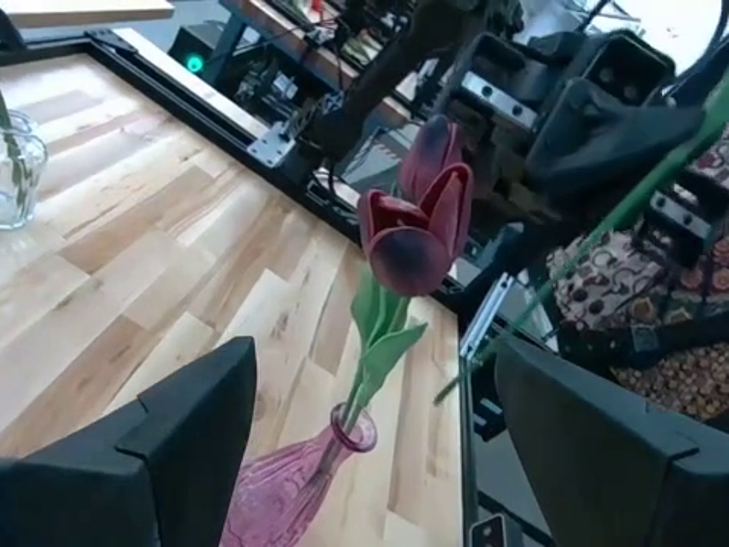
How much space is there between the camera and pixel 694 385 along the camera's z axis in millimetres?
2935

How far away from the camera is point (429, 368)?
711 mm

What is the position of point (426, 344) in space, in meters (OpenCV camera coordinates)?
(0.093, 0.108, 0.758)

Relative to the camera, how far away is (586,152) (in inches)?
10.13

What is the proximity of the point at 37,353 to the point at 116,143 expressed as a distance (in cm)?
35.1

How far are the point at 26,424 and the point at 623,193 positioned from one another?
40.4cm

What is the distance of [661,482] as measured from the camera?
63mm

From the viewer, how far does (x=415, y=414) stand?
617 mm

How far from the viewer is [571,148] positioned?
0.27m

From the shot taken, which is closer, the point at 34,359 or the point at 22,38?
the point at 34,359

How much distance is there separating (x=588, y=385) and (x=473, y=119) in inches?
9.16

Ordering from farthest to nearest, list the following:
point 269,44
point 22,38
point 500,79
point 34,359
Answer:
point 269,44, point 22,38, point 34,359, point 500,79

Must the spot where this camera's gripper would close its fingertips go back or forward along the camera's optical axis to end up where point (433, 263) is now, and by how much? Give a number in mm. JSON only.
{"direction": "forward", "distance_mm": 89}

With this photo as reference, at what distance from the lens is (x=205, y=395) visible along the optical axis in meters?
0.07

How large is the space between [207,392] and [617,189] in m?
0.24

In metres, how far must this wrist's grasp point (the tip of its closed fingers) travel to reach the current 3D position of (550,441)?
0.04

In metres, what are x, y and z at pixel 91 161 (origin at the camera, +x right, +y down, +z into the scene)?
(-0.326, -0.133, 0.568)

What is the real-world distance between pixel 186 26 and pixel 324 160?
182.9cm

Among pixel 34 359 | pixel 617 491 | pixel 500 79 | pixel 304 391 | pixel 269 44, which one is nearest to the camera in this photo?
pixel 617 491

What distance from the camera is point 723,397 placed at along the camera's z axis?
2781mm

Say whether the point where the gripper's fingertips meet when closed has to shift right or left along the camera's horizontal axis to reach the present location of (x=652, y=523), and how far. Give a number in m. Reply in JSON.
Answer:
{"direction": "right", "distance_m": 0.033}

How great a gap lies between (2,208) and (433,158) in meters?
0.39

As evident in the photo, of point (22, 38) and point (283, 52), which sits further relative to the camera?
point (283, 52)

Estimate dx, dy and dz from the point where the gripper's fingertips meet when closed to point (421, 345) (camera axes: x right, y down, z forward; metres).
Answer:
(0.080, 0.089, 0.635)

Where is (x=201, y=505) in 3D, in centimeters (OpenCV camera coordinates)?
(-2.5, 3.5, 7.3)

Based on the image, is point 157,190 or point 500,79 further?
point 157,190

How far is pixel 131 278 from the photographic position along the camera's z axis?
48.3 centimetres
